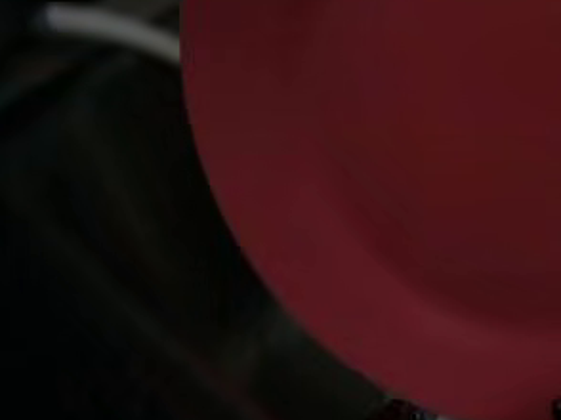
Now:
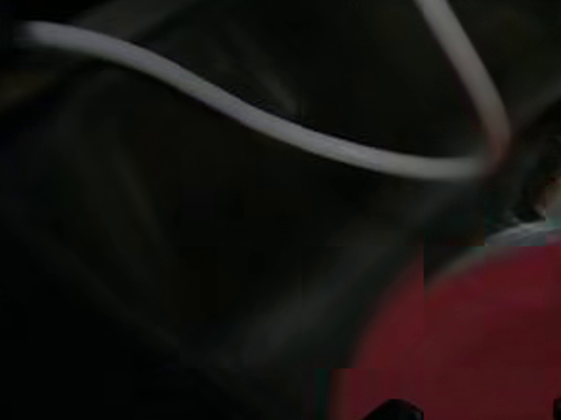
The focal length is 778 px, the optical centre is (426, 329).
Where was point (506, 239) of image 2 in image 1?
hidden
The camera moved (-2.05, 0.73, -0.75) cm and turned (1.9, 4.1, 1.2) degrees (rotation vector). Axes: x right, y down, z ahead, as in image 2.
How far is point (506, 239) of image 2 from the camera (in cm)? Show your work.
Match in image 1: hidden, so can't triangulate
Estimated depth: about 34.4 cm
